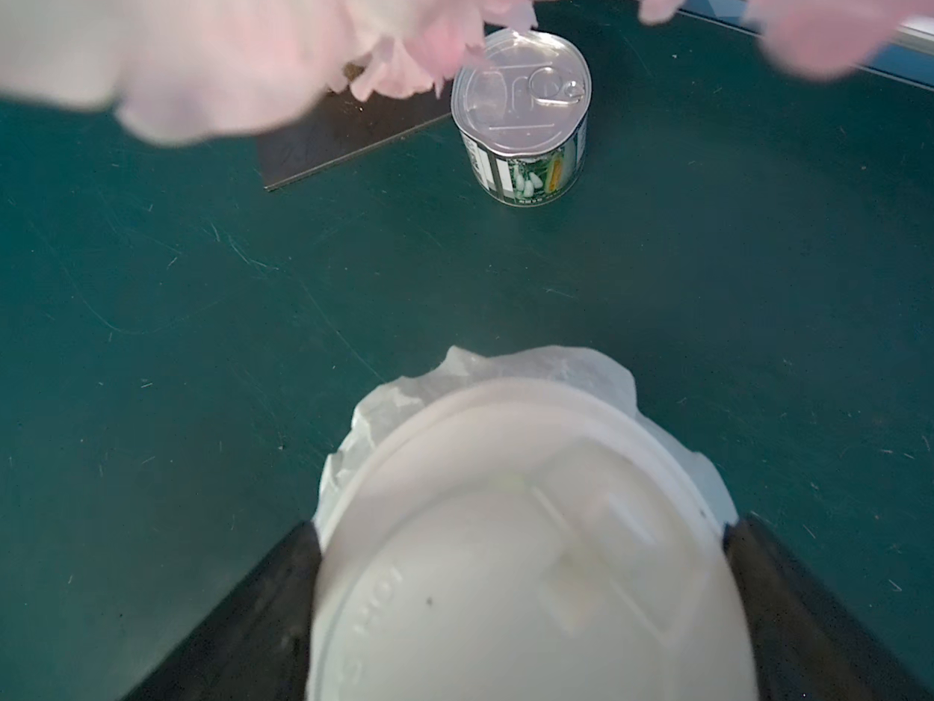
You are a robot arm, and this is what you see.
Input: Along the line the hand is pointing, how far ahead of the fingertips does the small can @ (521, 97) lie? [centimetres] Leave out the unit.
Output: 22.9
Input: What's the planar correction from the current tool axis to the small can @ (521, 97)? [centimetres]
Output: right: 0.2, up: 4.8
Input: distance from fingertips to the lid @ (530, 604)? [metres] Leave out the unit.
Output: 0.013
